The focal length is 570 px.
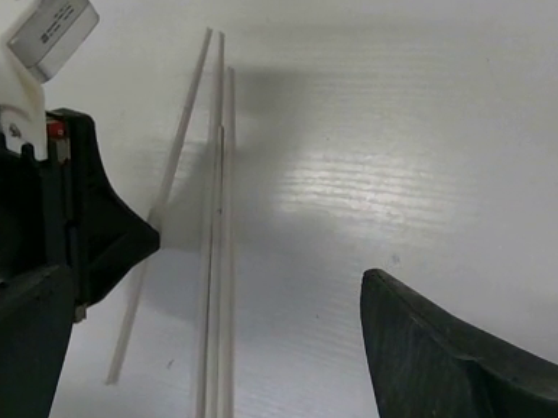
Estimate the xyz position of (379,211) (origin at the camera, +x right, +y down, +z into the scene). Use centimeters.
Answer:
(5.1, 0.1, 29.8)

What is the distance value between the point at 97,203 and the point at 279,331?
122mm

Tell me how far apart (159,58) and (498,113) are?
203 millimetres

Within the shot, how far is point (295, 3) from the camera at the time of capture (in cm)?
32.2

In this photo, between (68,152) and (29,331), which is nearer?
(29,331)

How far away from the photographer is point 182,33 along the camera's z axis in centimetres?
35.1

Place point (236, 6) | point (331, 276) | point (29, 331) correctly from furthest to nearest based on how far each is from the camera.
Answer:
point (236, 6) → point (331, 276) → point (29, 331)

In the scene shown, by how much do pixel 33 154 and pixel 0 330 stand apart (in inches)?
5.74

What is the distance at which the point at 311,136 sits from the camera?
314 millimetres

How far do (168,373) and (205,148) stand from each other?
139 millimetres

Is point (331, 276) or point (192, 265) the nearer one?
point (331, 276)

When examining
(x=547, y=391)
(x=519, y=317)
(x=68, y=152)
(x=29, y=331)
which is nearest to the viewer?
(x=547, y=391)

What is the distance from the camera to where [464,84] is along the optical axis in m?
0.28

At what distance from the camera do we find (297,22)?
321mm

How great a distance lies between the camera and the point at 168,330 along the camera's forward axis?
1.126 feet

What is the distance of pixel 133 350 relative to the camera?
353 mm

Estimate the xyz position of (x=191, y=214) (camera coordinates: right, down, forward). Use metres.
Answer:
(-0.053, 0.004, 0.341)

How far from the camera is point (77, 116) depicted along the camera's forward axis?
24.4cm

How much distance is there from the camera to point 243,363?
32.3 centimetres

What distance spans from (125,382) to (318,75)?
22.2cm

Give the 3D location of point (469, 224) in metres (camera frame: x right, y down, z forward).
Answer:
(0.091, 0.008, 0.281)

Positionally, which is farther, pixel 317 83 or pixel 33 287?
pixel 317 83

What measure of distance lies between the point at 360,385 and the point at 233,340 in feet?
0.25
